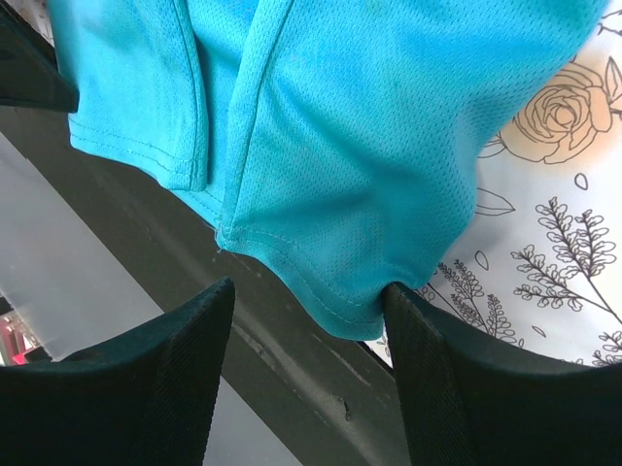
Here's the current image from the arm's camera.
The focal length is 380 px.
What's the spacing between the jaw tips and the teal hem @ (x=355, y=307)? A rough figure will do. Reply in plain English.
The distance from the fingertips to the teal hem @ (x=355, y=307) is 0.02 m.
